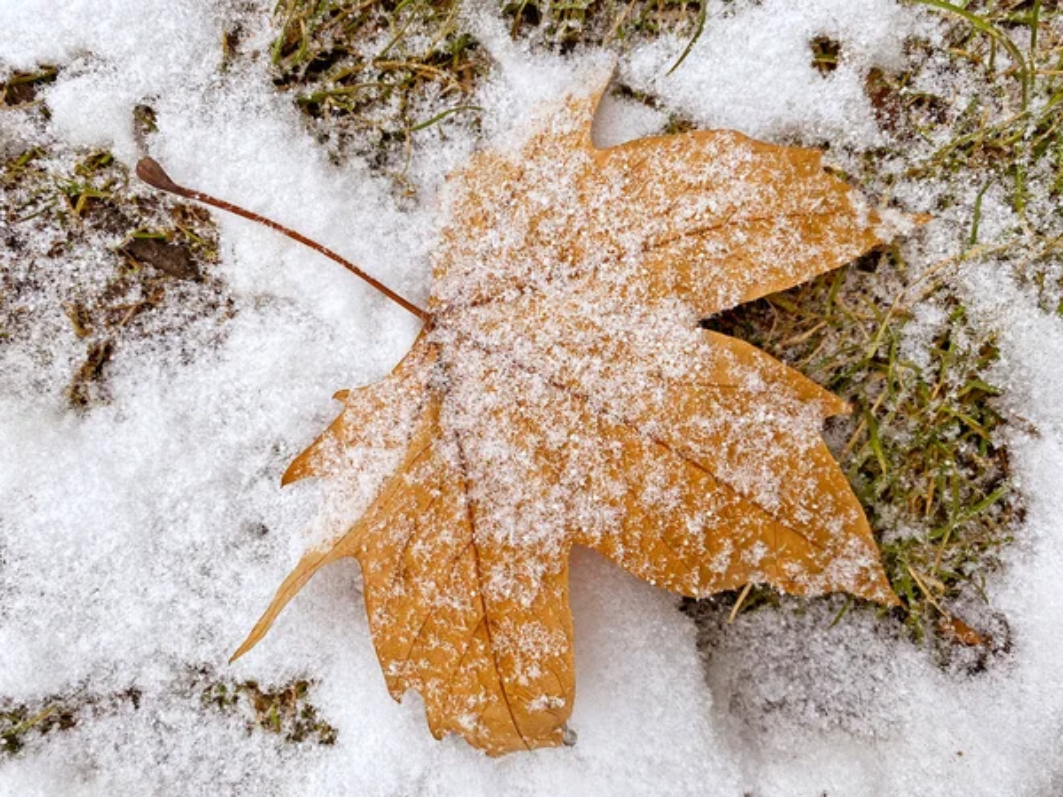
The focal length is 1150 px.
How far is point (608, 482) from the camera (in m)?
0.259
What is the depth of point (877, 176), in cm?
28.2
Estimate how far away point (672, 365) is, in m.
0.258
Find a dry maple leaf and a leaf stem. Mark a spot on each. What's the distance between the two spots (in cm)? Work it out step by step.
Dry maple leaf: at (592, 417), depth: about 25.8 cm
Leaf stem: at (165, 183), depth: about 26.4 cm
Difference across the image: about 11.1 cm
Depth difference = 26.4 - 25.8 = 0.6 cm
Total distance = sqrt(difference across the image^2 + depth difference^2) = sqrt(11.1^2 + 0.6^2) = 11.1 cm
